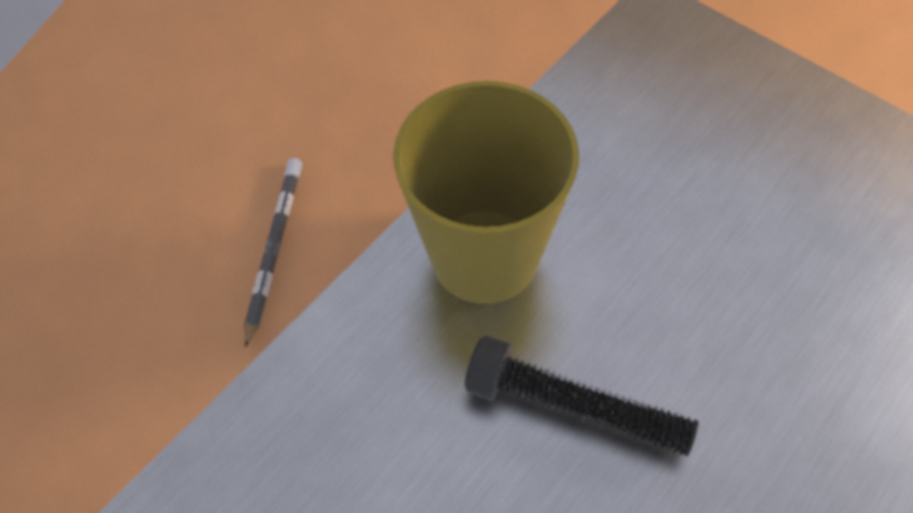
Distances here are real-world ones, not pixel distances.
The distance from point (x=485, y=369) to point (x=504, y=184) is 11.2 cm.
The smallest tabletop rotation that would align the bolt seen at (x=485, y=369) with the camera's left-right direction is 21 deg.
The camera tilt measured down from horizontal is 61 deg.
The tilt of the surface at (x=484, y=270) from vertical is 8 deg.
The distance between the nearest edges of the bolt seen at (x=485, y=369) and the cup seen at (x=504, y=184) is 2.5 cm.
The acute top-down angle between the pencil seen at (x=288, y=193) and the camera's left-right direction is 83 deg.
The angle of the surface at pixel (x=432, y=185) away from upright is 8 deg.
